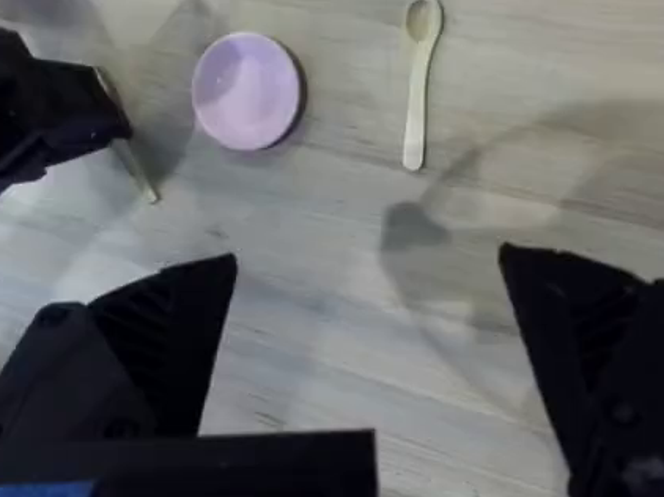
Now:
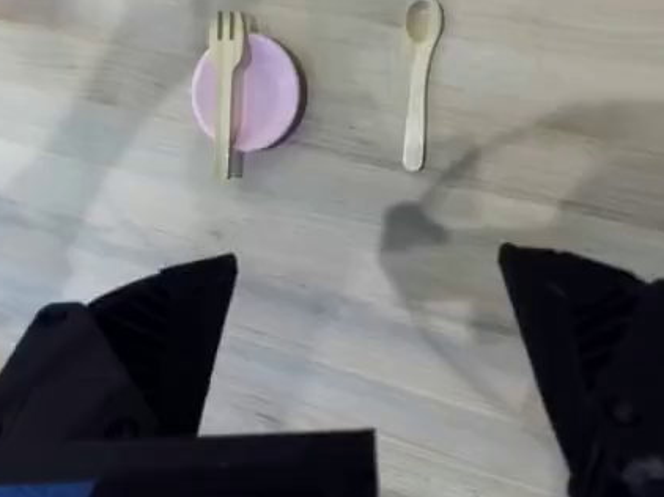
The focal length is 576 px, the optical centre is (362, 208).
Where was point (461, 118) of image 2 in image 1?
[461, 117]
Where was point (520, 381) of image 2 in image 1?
[519, 380]
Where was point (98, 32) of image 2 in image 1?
[98, 31]
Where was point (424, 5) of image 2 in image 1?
[424, 4]
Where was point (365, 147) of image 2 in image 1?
[365, 146]
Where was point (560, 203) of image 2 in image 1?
[561, 203]
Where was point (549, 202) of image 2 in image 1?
[550, 201]
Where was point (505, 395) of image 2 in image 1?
[506, 395]
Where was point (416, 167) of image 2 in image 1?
[416, 166]
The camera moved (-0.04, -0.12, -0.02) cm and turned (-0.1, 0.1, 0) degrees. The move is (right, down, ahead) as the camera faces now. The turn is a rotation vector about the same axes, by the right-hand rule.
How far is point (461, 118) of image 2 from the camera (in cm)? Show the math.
In image 1: (461, 117)
Lens distortion: small
Without the rotation = (461, 117) rotated by (0.1, -0.1, 0) degrees = (460, 116)
Shift in y = 116 - 118 = -2 px, too small to triangulate
Estimated depth ≈ 36.7 cm
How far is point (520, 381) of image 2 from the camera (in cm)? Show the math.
In image 1: (519, 380)
Lens distortion: small
Without the rotation = (519, 380) rotated by (0.1, -0.1, 0) degrees = (518, 379)
Shift in x = 518 - 520 = -2 px, too small to triangulate
Estimated depth ≈ 37.6 cm
